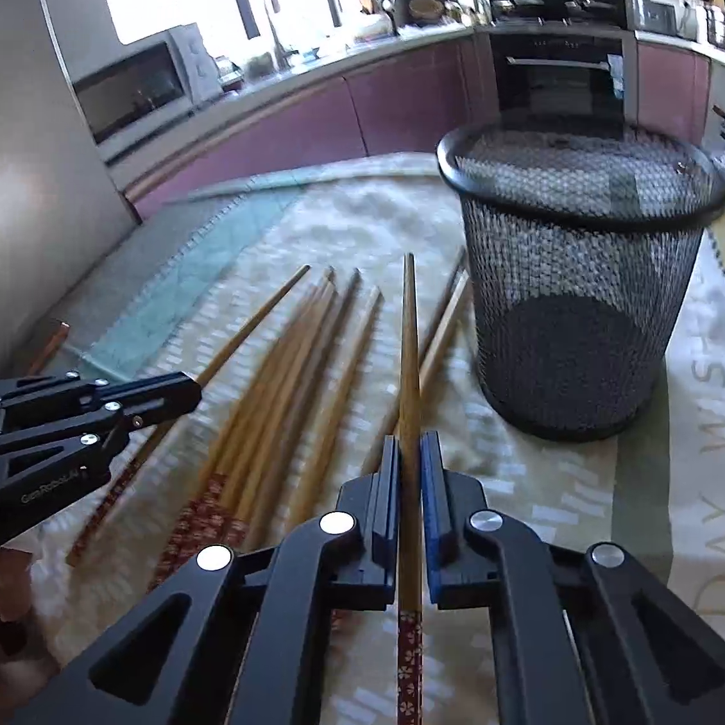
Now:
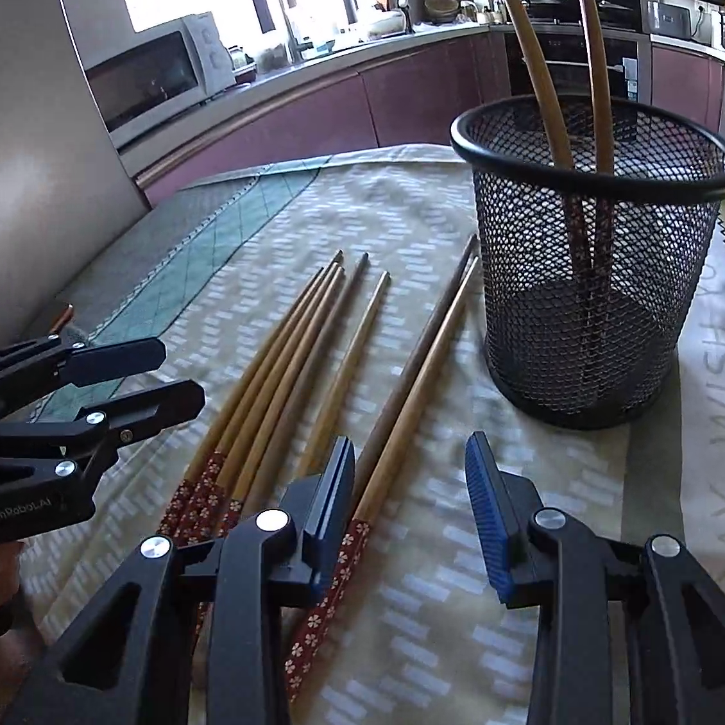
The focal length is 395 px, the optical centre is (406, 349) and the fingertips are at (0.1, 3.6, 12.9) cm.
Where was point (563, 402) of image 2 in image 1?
[553, 418]
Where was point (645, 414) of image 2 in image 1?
[634, 426]
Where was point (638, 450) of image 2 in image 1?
[627, 461]
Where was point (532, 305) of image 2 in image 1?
[521, 325]
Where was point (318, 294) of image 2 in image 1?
[310, 312]
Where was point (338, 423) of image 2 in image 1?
[336, 443]
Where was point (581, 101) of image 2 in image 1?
[567, 121]
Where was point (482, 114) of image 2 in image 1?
[468, 138]
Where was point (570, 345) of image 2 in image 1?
[559, 363]
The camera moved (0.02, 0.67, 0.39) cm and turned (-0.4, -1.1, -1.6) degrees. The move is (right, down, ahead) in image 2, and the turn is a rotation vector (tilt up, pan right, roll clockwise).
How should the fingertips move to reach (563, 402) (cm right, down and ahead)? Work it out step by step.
Same point in image 1: (553, 418)
Lens distortion: too large to triangulate
Depth by eye ~ 12.9 cm
Right of the camera ~ 5.5 cm
Down from the camera ~ 1.8 cm
Offset = (right, down, depth) - fingertips = (5.5, 1.8, 12.9) - (0.1, 3.6, 12.9) = (5.4, -1.8, 0.0) cm
Would the fingertips close on that exact spot? no
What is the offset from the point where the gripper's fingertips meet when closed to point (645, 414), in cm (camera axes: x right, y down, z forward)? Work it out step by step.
Same point in image 1: (634, 426)
Lens distortion: too large to triangulate
Depth by eye ~ 13.0 cm
Right of the camera ~ 9.2 cm
Down from the camera ~ 2.5 cm
Offset = (right, down, depth) - fingertips = (9.2, 2.5, 13.0) - (0.1, 3.6, 12.9) = (9.1, -1.1, 0.1) cm
Would the fingertips close on that exact spot? no
